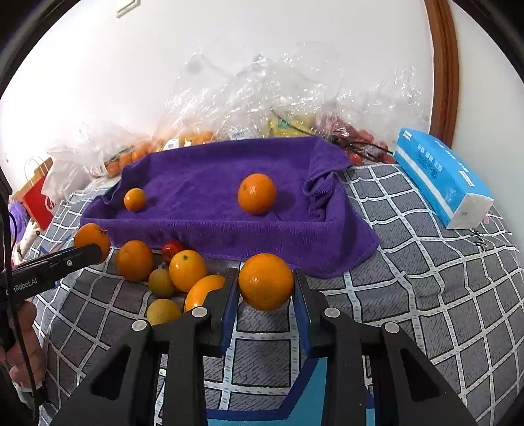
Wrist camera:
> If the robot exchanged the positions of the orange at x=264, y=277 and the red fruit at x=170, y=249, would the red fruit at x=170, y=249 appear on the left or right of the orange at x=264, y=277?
right
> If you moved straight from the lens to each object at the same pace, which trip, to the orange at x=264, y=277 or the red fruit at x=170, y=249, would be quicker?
the orange
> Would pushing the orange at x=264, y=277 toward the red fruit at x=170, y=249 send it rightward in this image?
no
